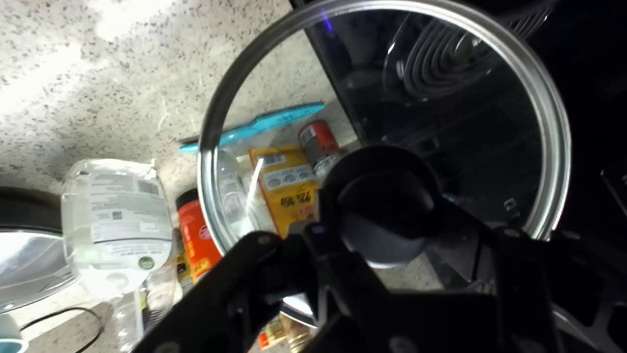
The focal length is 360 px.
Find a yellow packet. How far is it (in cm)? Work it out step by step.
Location: (288, 180)
Endpoints: (263, 195), (315, 175)
Size in pixels = sqrt((315 - 263)**2 + (195 - 175)**2) = 56 px
Actual size ~ 8.4 cm
Distance from the camera = focal length * actual size / size in pixels = 360 * 8.4 / 56 = 54.0 cm
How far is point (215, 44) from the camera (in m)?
0.349
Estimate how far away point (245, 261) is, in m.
0.106
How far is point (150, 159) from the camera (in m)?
0.462
